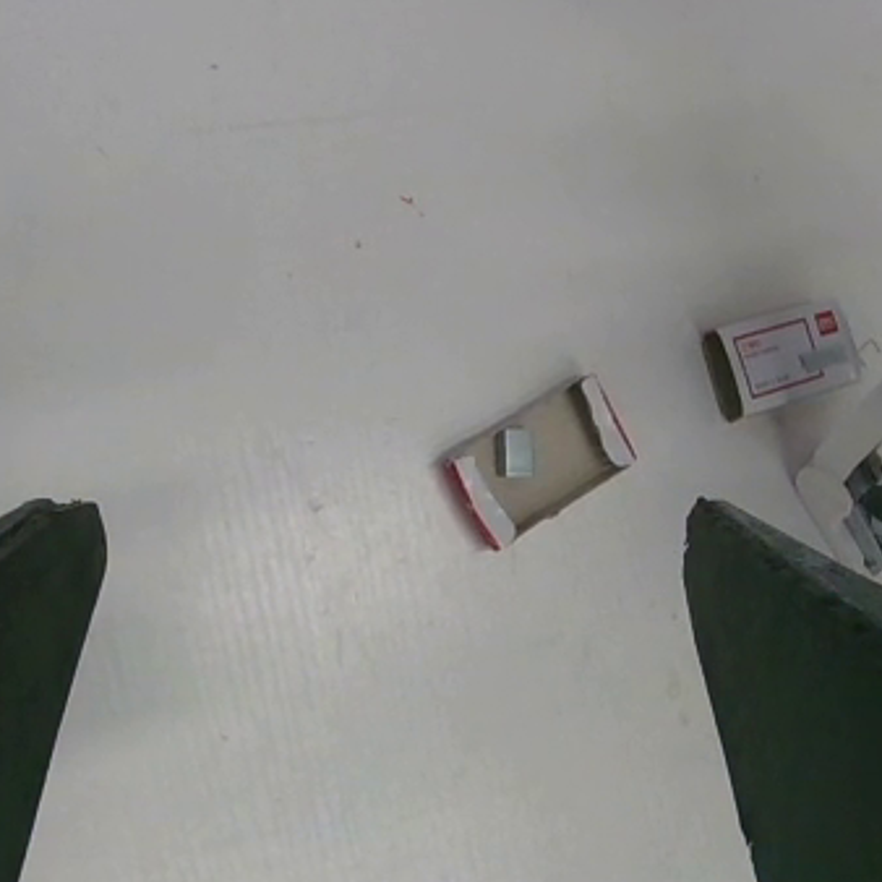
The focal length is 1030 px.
(1) How far is the box at (x=580, y=447) from where the fingertips are? Tell me briefly.
Solution: Approximately 265 millimetres.
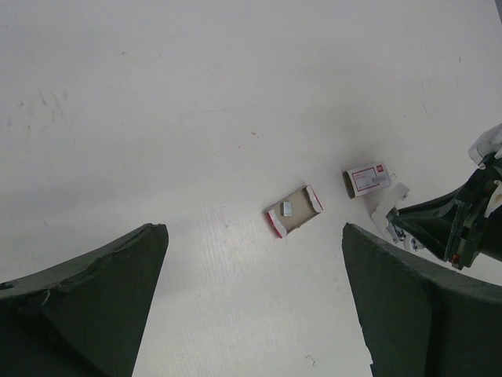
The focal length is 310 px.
(2) How far is the box at (x=306, y=207) from where the fingertips are? Tell me briefly.
Solution: Approximately 265 millimetres.
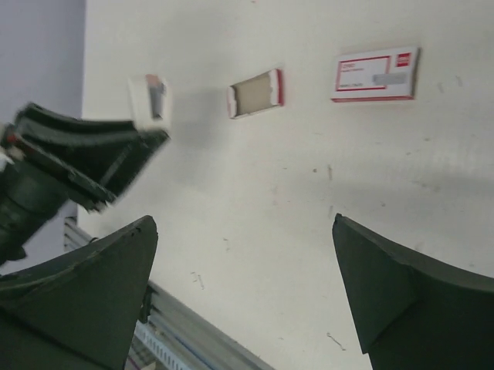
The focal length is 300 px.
(3) How far is the box at (x=381, y=75) from where the fingertips are? Tell me briefly.
Solution: Approximately 180 millimetres.
